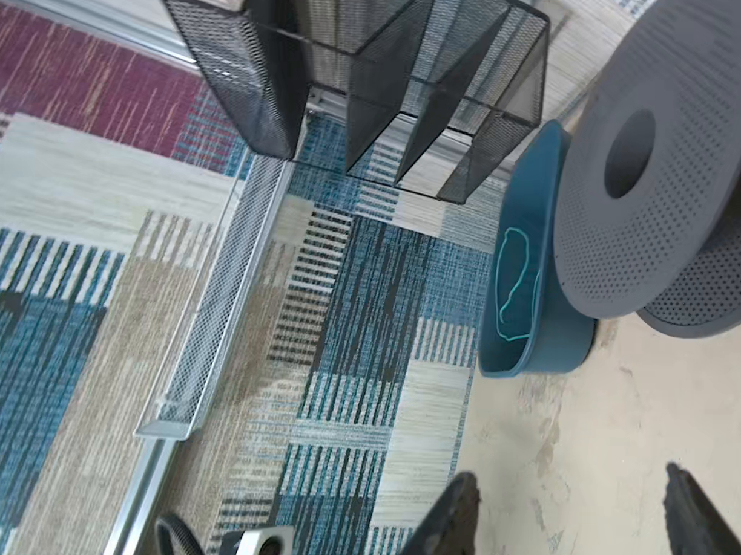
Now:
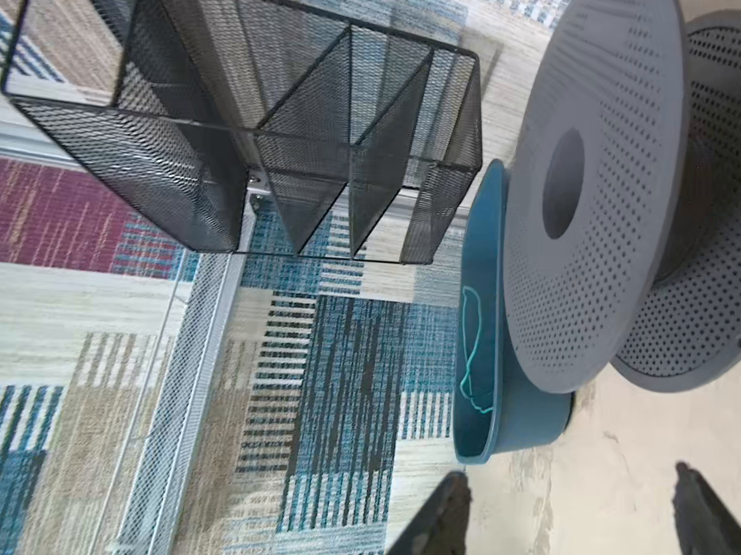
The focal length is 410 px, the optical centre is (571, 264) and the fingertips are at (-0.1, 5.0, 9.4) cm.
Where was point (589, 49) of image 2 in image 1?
[674, 47]
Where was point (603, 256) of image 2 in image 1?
[663, 218]
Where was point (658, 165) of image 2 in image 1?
[724, 155]
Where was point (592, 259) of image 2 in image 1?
[649, 223]
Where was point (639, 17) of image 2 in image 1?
[726, 34]
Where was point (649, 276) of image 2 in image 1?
[698, 245]
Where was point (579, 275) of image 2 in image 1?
[634, 235]
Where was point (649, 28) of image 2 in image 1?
[734, 46]
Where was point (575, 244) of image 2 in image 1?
[634, 207]
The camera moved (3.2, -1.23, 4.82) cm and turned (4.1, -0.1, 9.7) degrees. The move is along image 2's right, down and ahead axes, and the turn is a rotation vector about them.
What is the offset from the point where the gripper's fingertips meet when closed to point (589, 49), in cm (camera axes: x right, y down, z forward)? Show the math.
Match in image 1: (674, 47)
Lens distortion: small
Corrected for the turn = (674, 47) rotated by (-4.1, 0.1, -9.7) degrees = (637, 69)
Disparity in x = 637 − 589 = 48 px
Pixels from centre = 637 − 571 = 66 px
Depth = (focal length × move right − pixels from centre × move ahead) / disparity = (410 × 3.2 − 66 × 4.82) / 48 = (1312 − 318.12) / 48 = 993.88 / 48 = 20.7 cm
Right of the camera ≈ 0.9 cm
Down from the camera ≈ -10.2 cm
Offset = (right, down, depth) − fingertips = (0.9, -10.2, 20.7) − (-0.1, 5.0, 9.4) = (1.0, -15.2, 11.3) cm
Would the fingertips close on that exact spot? no
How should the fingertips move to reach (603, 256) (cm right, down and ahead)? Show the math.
Match in image 1: (663, 218)
Lens distortion: small
Corrected for the turn = (663, 218) rotated by (-4.1, 0.1, -9.7) degrees = (657, 233)
Disparity in x = 657 − 603 = 54 px
Pixels from centre = 657 − 571 = 86 px
Depth = (focal length × move right − pixels from centre × move ahead) / disparity = (410 × 3.2 − 86 × 4.82) / 54 = (1312 − 414.52) / 54 = 897.48 / 54 = 16.6 cm
Right of the camera = (x − centre x) × depth / focal length = (603 − 571) × 16.6 / 410 = 1.3 cm
Down from the camera = (y − centre y) × depth / focal length = (256 − 264) × 16.6 / 410 = -0.3 cm
Offset = (right, down, depth) − fingertips = (1.3, -0.3, 16.6) − (-0.1, 5.0, 9.4) = (1.4, -5.3, 7.2) cm
Would the fingertips close on that exact spot? no
